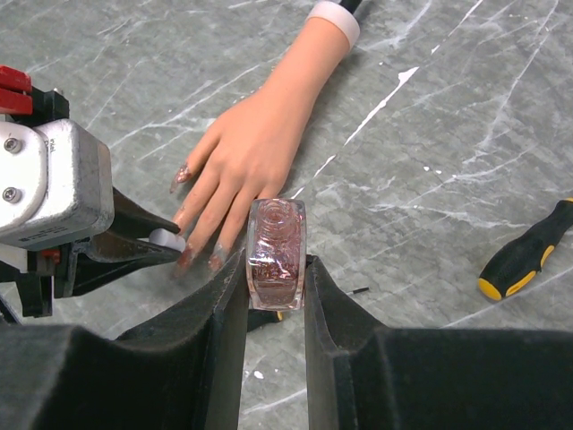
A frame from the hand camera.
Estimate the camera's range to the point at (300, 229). 5.3 inches.
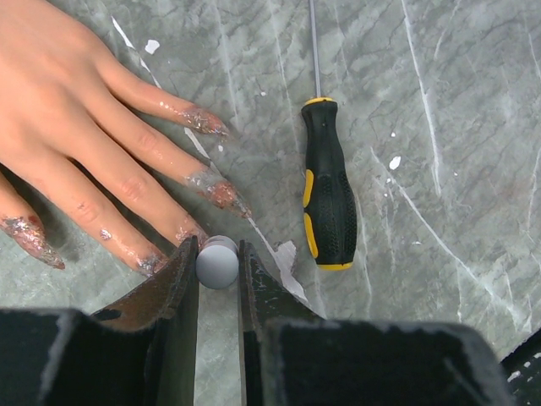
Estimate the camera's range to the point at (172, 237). 6.4 inches.
